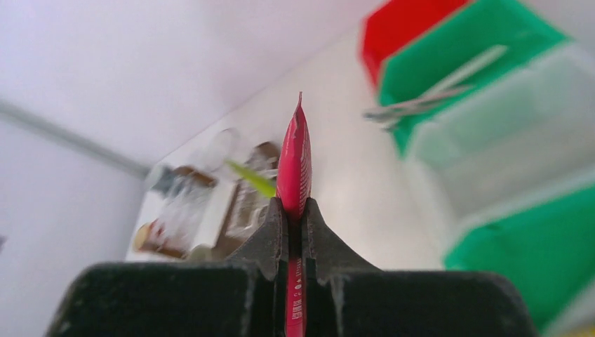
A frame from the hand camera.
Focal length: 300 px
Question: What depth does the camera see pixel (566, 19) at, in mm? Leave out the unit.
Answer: 340

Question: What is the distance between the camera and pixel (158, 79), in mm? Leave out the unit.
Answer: 729

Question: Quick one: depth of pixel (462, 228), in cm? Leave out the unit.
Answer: 25.6

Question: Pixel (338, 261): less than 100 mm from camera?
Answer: Yes.

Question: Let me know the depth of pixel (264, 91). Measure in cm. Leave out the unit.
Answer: 73.3

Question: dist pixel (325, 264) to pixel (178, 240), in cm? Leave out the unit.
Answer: 64.6

